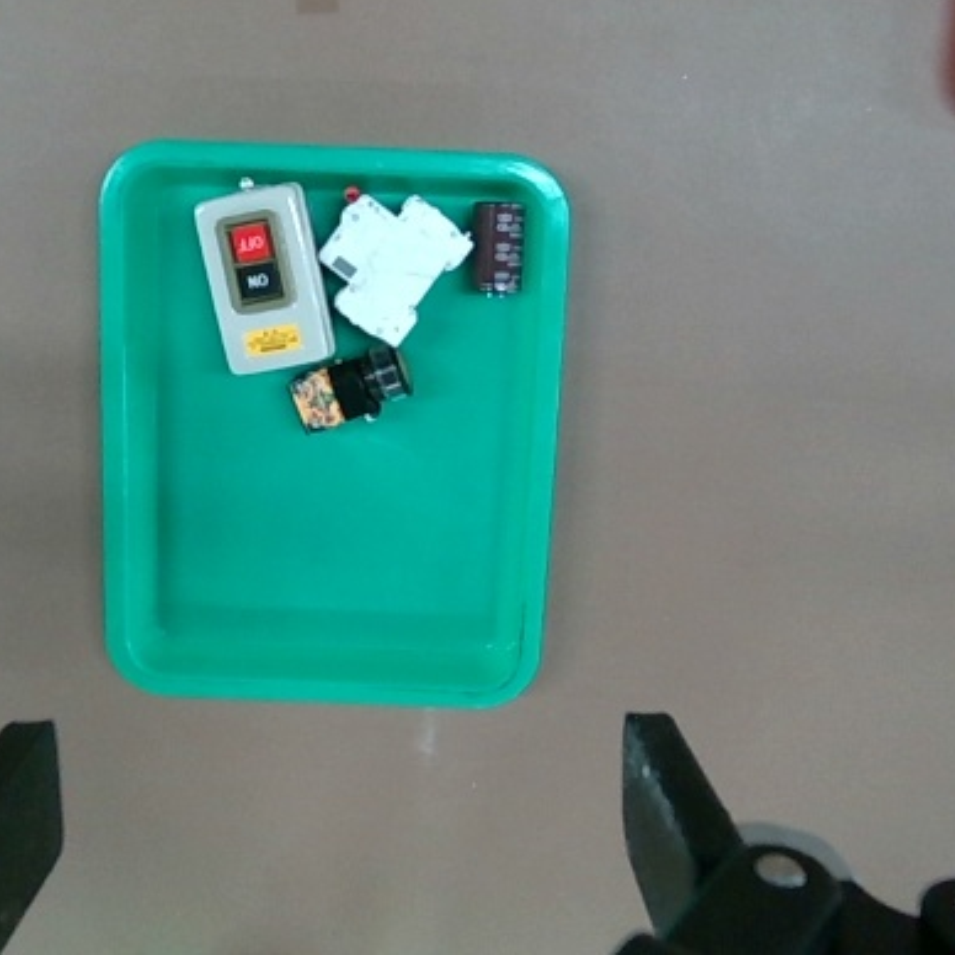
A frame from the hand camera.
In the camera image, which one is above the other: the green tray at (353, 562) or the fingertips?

the green tray at (353, 562)

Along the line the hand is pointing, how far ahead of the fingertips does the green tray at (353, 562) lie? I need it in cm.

42.5 cm

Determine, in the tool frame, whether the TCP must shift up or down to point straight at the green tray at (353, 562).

down

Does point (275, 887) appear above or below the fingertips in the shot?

below

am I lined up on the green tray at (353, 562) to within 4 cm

no

